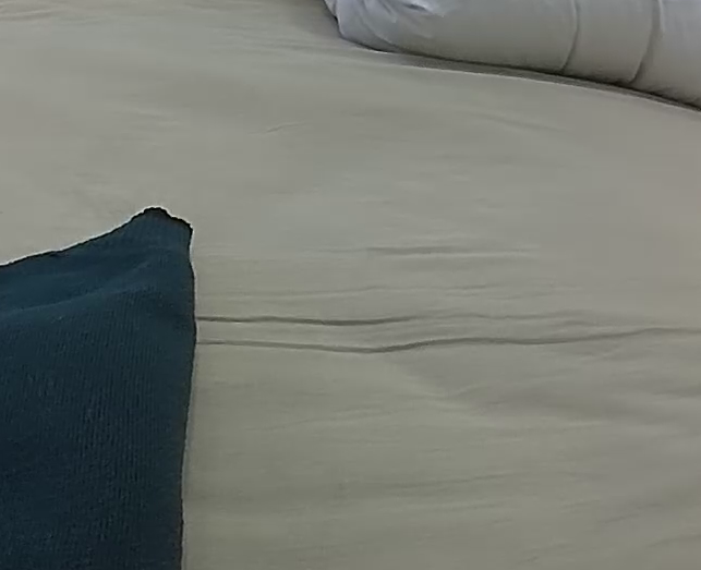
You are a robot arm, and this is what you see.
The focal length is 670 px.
- What is the distance between the camera and the spot at pixel (636, 543)? Report lengths in inches.
- I'd estimate 13.8 in.
- Depth check: is the spot at pixel (372, 528) in front of the spot at pixel (240, 88) from the camera's point of view? (yes/no)
- yes
- What's the distance to the spot at pixel (219, 456) from the camera position? Report lengths in inches.
- Roughly 13.6 in from the viewpoint.
- Please estimate how far the spot at pixel (692, 193) lies from the spot at pixel (240, 88). Report lengths in inches.
- Best guess: 21.5 in.
- How far away from the viewer does the spot at pixel (485, 70) sit? Report lengths in inches.
- Maybe 34.5 in.
- distance from camera to the spot at pixel (493, 7)? Report lengths in inches.
- Estimated at 32.1 in.
- In this picture, how far from the camera is the spot at pixel (692, 193)? Report lengths in inches.
- About 29.1 in.
